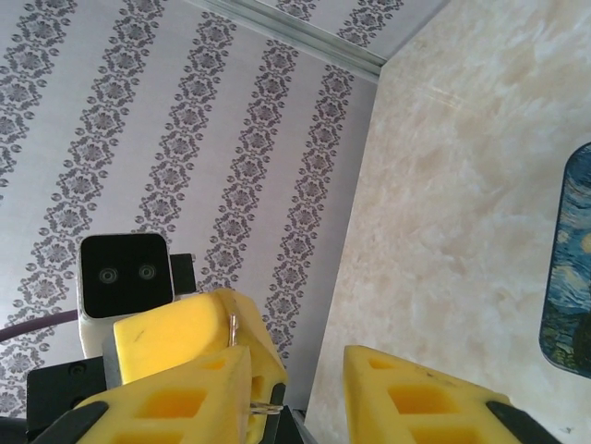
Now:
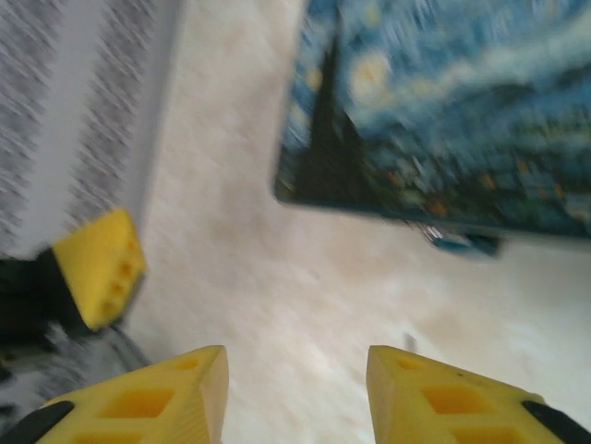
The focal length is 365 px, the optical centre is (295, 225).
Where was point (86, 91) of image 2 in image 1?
[287, 203]
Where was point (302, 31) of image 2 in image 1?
[564, 192]
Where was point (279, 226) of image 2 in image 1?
[506, 358]
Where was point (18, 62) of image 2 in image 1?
[243, 186]
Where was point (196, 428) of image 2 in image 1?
on the gripper
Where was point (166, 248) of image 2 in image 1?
hidden
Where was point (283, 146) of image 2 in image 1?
[552, 303]
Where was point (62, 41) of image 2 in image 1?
[274, 166]
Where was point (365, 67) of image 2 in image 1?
out of view
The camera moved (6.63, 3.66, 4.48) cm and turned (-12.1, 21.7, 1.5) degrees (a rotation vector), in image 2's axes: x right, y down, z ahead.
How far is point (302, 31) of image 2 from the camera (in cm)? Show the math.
Match in image 1: (564, 192)
Lens distortion: small
Corrected for the turn = (564, 192) rotated by (12.1, -21.7, -1.5) degrees = (395, 119)
Disparity in x = 395 - 302 = 93 px
Pixels from centre = 395 - 295 = 100 px
Depth = (focal length * move right - pixels from centre * move ahead) / disparity = (365 * 6.63 - 100 * 4.48) / 93 = (2419.95 - 448) / 93 = 1971.95 / 93 = 21.2 cm
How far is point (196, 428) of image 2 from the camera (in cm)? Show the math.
Match in image 1: it moves with the camera, so can't triangulate
Depth by eye: about 7.0 cm
